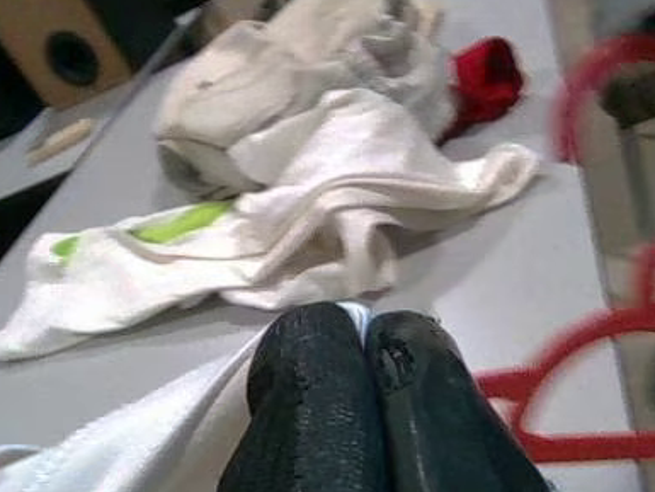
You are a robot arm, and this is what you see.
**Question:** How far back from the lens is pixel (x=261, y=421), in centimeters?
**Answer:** 7.0 centimetres

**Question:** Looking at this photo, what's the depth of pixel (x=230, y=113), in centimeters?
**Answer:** 62.7 centimetres

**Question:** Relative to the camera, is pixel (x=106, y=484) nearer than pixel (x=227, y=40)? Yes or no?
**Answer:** yes

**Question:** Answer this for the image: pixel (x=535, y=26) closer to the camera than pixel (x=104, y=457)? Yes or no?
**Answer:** no

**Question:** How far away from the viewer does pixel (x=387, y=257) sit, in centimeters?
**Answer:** 48.3 centimetres

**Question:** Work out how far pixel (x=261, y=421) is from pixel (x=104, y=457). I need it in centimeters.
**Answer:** 7.6 centimetres

